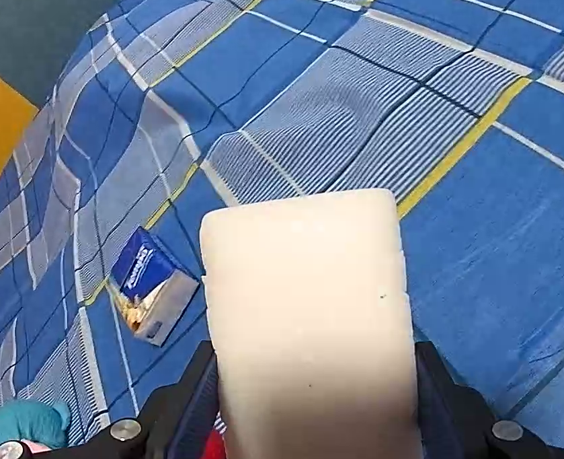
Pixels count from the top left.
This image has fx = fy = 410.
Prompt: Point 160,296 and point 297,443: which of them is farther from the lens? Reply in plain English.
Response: It's point 160,296.

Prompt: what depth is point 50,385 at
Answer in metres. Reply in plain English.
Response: 0.329 metres from the camera.

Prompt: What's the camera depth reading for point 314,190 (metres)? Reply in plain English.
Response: Its depth is about 0.234 metres.

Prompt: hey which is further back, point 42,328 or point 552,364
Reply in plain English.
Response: Probably point 42,328.

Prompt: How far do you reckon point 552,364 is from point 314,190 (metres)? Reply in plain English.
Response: Approximately 0.156 metres.

